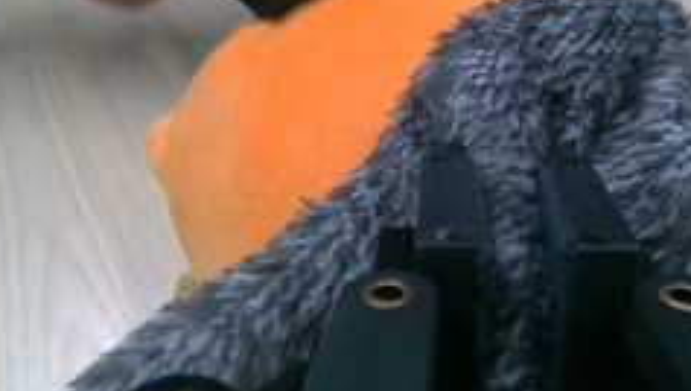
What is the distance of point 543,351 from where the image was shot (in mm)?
79

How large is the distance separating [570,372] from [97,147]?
23.9cm

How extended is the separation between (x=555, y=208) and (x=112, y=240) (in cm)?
19.4

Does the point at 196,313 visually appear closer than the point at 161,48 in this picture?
Yes

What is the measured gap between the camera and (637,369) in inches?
2.48

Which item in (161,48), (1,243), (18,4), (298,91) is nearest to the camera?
(298,91)

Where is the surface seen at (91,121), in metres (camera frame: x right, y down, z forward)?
(-0.106, -0.032, 0.284)

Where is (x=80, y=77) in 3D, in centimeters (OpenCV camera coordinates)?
(-11.9, -5.5, 30.4)

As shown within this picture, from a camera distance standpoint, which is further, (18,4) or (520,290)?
(18,4)

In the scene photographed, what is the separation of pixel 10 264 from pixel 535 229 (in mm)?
211

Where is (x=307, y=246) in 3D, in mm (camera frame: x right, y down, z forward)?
(-5, 7, 89)

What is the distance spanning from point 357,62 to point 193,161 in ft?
0.14

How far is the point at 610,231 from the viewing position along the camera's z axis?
6.9 centimetres

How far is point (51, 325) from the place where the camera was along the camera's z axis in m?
0.22

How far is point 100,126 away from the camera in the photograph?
0.919ft

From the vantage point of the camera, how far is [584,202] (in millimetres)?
76

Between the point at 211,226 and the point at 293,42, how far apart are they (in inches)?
1.86

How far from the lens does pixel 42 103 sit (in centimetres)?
29.6

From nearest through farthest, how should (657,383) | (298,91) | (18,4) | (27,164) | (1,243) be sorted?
(657,383), (298,91), (1,243), (27,164), (18,4)

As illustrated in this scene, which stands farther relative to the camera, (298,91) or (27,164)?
(27,164)

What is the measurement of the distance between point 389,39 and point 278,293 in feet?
0.22

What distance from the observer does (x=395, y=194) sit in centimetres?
9.4

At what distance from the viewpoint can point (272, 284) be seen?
0.284 feet
